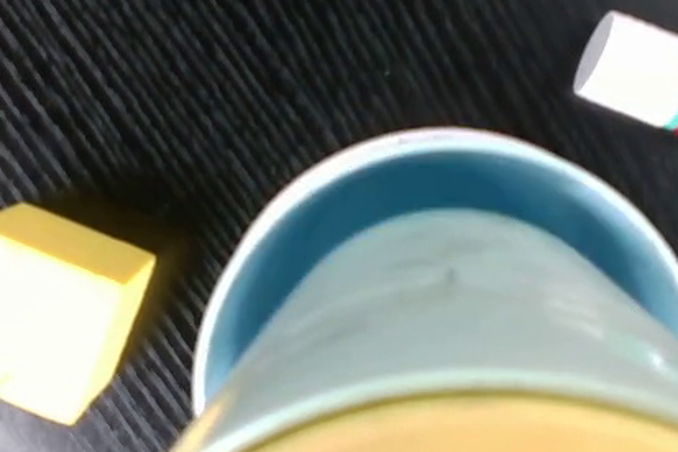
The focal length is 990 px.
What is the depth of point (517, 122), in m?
0.251
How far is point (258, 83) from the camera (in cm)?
25.1
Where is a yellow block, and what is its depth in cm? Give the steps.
Pixel: (43, 298)
Edge pixels: (2, 399), (70, 222)
Size in pixels = √((70 - 2)² + (399 - 222)²) = 190 px
Physical size ≈ 4.6 cm
Distance from the camera = focal length × physical size / size in pixels = 990 × 4.6 / 190 = 24.0 cm
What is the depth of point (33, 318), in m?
0.227
